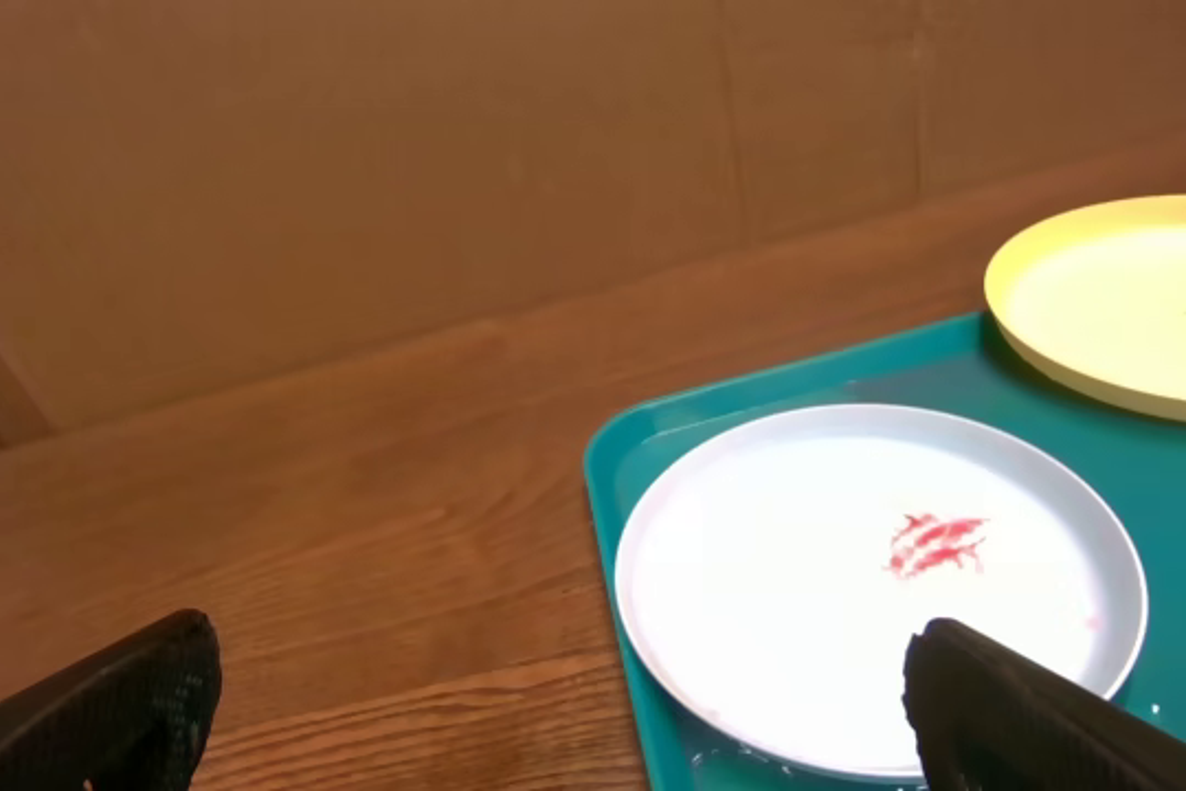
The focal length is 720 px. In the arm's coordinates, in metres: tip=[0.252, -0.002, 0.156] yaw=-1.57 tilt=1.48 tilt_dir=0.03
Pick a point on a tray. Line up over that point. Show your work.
Tray: pixel (1173, 473)
Spot straight below the gripper: below the image
Gap right in the image ~ 0.219 m
Gap up in the image ~ 0.171 m
Image right, in the arm's axes = (cos(yaw), sin(yaw)) = (cos(-1.57), sin(-1.57)) = (0.001, -1.000)
Image up, in the arm's axes = (-sin(yaw), cos(yaw)) = (1.000, 0.001)
Move = gap right * image right + gap up * image up = 0.219 * (0.001, -1.000) + 0.171 * (1.000, 0.001) = (0.171, -0.219) m
Target = tip + move = (0.252, -0.002) + (0.171, -0.219) = (0.423, -0.221) m
Length of the move = sqrt(0.171**2 + (-0.219)**2) = 0.278 m
Lined up before the move (within 0.02 m)? 0.278 >= 0.02, so no
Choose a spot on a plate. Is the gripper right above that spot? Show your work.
Plate: pixel (853, 519)
Spot straight below the gripper: below the image
Gap right in the image ~ 0.091 m
Gap up in the image ~ 0.175 m
Image right, in the arm's axes = (cos(yaw), sin(yaw)) = (cos(-1.57), sin(-1.57)) = (0.001, -1.000)
Image up, in the arm's axes = (-sin(yaw), cos(yaw)) = (1.000, 0.001)
Move = gap right * image right + gap up * image up = 0.091 * (0.001, -1.000) + 0.175 * (1.000, 0.001) = (0.175, -0.091) m
Target = tip + move = (0.252, -0.002) + (0.175, -0.091) = (0.427, -0.093) m
Length of the move = sqrt(0.175**2 + (-0.091)**2) = 0.197 m
Lined up (within 0.02 m)? 0.197 >= 0.02, so no
